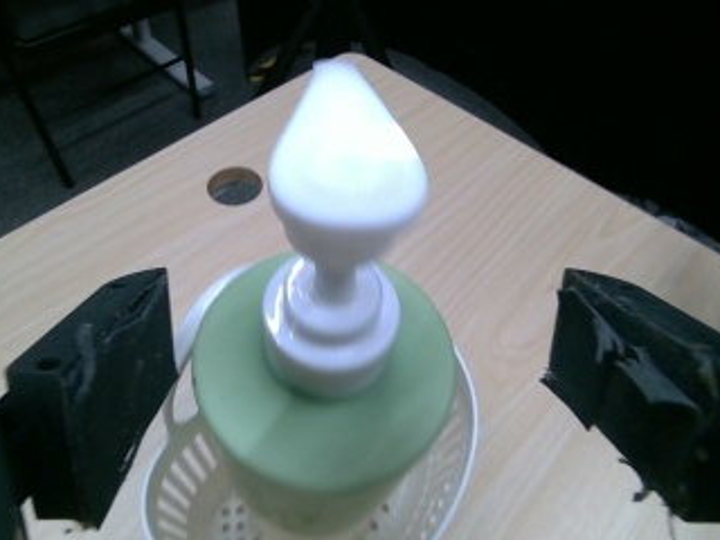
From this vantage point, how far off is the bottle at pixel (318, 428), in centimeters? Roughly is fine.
13 centimeters
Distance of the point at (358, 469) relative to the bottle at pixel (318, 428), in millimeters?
14 millimeters
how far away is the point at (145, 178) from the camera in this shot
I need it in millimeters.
428 millimeters
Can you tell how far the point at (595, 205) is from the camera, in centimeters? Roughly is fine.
46 centimeters
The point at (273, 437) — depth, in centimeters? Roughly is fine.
12 centimeters
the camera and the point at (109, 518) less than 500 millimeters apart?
yep
